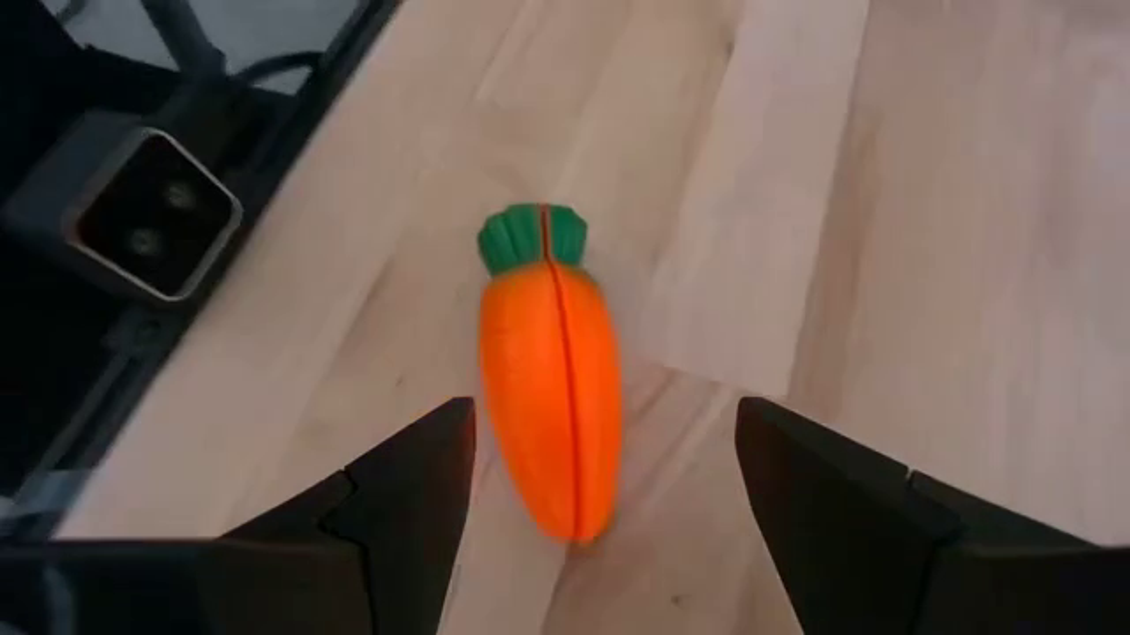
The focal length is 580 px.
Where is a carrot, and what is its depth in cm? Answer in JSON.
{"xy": [551, 415], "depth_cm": 13.4}
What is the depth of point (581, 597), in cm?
14.6
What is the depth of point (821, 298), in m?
0.172
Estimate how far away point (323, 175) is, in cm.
21.3
